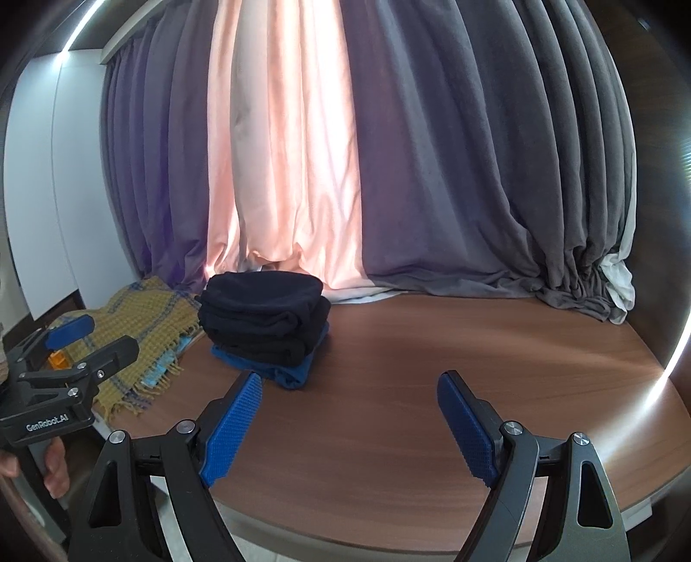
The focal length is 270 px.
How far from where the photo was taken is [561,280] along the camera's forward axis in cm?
53.4

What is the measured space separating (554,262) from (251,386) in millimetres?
677

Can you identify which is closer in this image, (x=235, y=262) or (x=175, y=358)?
(x=175, y=358)

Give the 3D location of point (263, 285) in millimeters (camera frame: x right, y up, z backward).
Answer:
(-167, 9, -514)

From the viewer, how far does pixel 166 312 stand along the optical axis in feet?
2.185

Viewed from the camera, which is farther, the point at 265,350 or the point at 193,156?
the point at 193,156

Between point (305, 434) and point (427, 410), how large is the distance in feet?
0.648

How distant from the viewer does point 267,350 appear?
0.456 metres

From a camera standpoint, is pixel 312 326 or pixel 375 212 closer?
pixel 312 326

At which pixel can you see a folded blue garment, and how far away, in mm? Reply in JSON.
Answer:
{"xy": [277, 370], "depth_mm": 456}

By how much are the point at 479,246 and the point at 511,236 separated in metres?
0.098

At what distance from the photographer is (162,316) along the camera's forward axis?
656 millimetres

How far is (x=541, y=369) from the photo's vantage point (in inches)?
15.91

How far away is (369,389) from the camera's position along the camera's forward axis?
0.445m

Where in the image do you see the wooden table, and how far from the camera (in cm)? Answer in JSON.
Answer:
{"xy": [410, 389], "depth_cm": 43.2}

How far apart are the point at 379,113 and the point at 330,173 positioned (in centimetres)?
18.0

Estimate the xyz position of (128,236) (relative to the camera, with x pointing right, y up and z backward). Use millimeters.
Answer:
(-971, 236, -868)

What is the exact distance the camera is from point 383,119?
1.640ft

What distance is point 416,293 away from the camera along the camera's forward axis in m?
0.722
